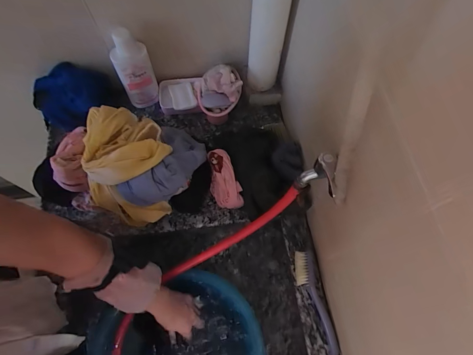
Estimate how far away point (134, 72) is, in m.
0.668
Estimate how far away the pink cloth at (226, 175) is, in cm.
65.0
